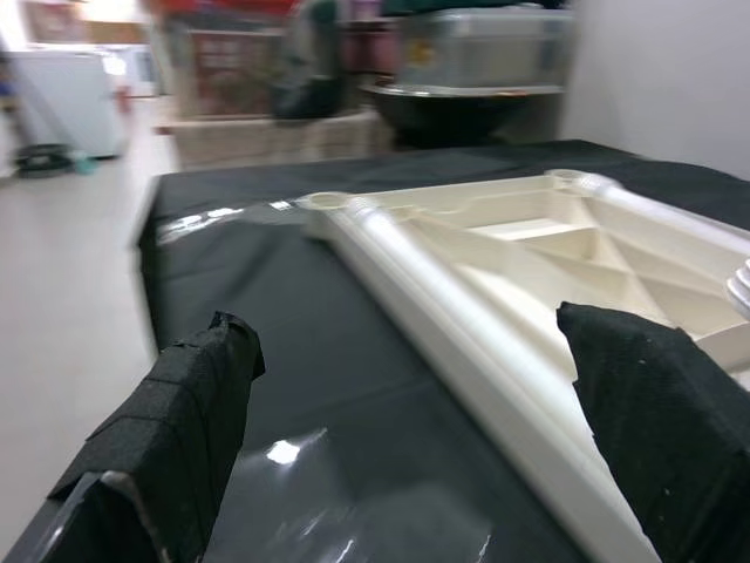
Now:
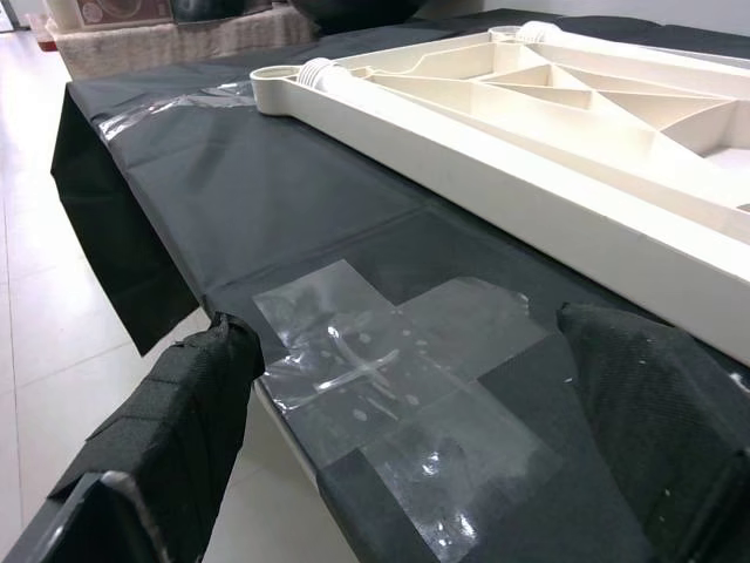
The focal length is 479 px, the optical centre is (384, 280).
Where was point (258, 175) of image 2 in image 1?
[276, 310]
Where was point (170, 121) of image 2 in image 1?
[223, 234]
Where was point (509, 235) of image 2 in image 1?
[493, 440]
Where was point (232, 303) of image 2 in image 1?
hidden
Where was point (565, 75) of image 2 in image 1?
[609, 246]
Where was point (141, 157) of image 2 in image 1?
[182, 270]
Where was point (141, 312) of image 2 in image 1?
hidden
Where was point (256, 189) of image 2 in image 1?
[268, 327]
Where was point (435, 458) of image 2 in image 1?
out of view
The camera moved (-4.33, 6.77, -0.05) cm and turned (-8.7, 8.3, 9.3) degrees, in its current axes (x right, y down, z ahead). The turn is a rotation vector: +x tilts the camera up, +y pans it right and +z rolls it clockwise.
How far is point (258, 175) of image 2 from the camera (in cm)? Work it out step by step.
Same point in image 1: (276, 310)
Lens distortion: small
Corrected for the turn = (276, 310) rotated by (8.7, -8.3, -9.3) degrees = (201, 261)
Parallax in y = 261 - 175 = 86 px
Pixels from centre = 261 - 280 = -19 px
Depth = (focal length × move down - pixels from centre × move ahead) / parallax = (479 × 6.77 - (-19) × (-0.05)) / 86 = (3242.83 - 0.95) / 86 = 3241.88 / 86 = 37.7 cm
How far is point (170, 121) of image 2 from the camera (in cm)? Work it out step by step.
Same point in image 1: (223, 234)
Lens distortion: small
Corrected for the turn = (223, 234) rotated by (8.7, -8.3, -9.3) degrees = (124, 189)
Parallax in y = 189 - 121 = 68 px
Pixels from centre = 189 - 280 = -91 px
Depth = (focal length × move down - pixels from centre × move ahead) / parallax = (479 × 6.77 - (-91) × (-0.05)) / 68 = (3242.83 - 4.55) / 68 = 3238.28 / 68 = 47.6 cm
